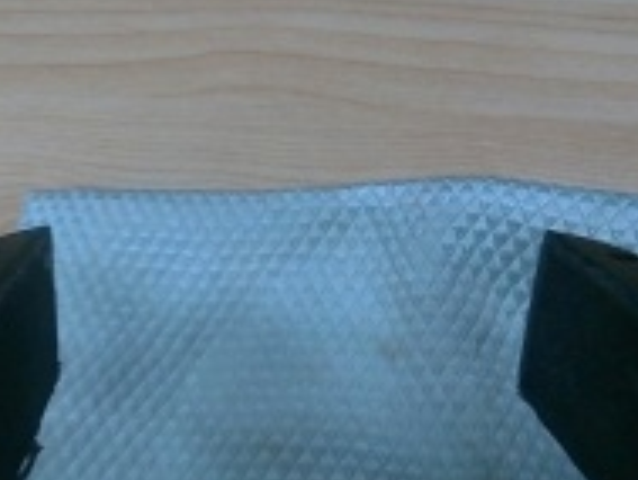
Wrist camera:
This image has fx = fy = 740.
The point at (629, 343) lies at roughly 8 cm from the camera.
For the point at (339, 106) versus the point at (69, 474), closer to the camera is the point at (69, 474).
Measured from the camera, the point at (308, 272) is 12 cm away.
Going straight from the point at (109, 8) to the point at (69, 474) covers 13 cm.
